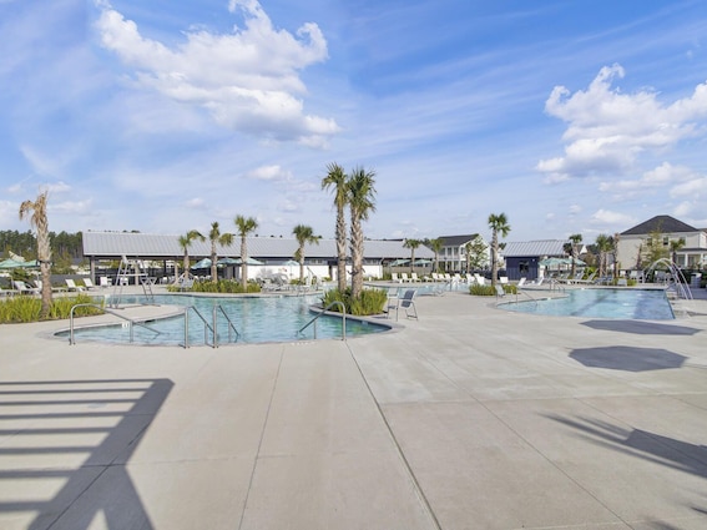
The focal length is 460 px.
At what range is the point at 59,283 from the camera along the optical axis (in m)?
33.0

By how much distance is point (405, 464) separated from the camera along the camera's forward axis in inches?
149

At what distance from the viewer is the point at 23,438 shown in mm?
4338

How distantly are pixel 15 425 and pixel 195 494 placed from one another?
2778 millimetres

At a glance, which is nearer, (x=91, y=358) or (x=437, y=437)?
(x=437, y=437)

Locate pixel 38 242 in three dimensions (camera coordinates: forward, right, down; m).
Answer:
(14.66, -10.39, -0.73)

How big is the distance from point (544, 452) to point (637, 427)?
1.33m

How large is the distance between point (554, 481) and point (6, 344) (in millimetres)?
10845

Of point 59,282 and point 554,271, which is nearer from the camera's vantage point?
point 59,282

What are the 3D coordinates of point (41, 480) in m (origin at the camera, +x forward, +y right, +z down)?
(3.49, -2.45, 1.69)

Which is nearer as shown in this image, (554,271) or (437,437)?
(437,437)

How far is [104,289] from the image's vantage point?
2999cm

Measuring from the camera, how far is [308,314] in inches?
676

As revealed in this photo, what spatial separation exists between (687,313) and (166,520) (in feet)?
57.5

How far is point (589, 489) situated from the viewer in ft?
11.1

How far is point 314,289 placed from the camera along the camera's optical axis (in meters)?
28.6

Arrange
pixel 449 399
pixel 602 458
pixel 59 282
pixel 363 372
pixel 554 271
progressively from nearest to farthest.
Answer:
pixel 602 458, pixel 449 399, pixel 363 372, pixel 59 282, pixel 554 271

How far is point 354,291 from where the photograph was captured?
54.3 ft

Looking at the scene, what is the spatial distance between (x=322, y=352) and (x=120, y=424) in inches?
168

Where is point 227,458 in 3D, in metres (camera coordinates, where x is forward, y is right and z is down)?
(3.92, -1.09, 1.68)

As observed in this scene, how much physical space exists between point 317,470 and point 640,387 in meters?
4.78

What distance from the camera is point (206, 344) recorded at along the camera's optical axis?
9.44m

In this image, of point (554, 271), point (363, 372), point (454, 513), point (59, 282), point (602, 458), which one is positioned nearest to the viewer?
point (454, 513)
